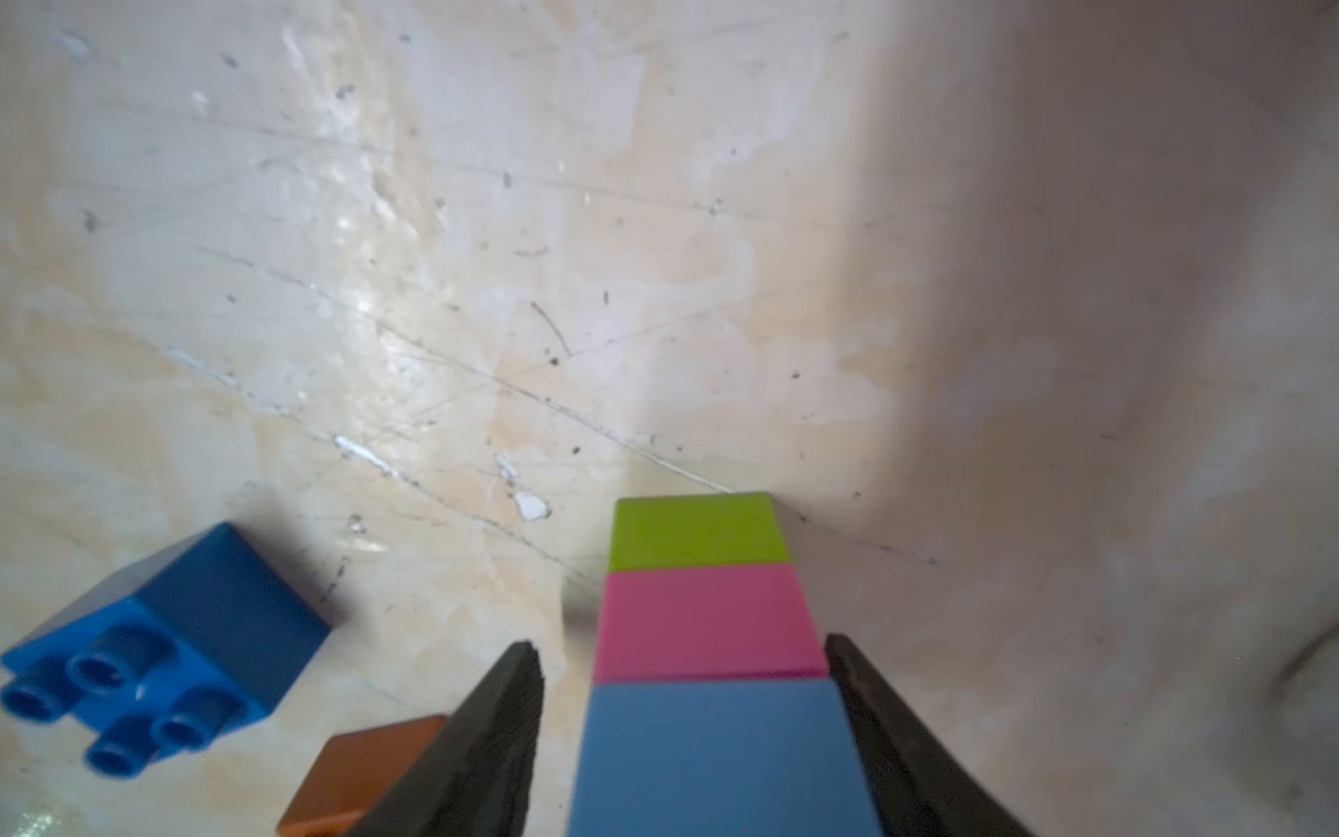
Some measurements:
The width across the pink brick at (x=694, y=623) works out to 1.7cm.
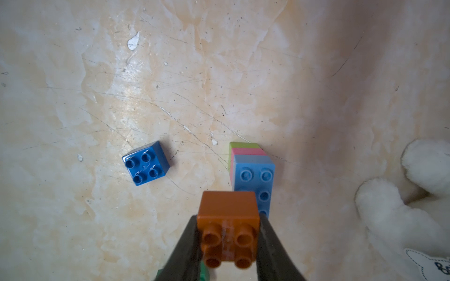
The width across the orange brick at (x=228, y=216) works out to 3.2cm.
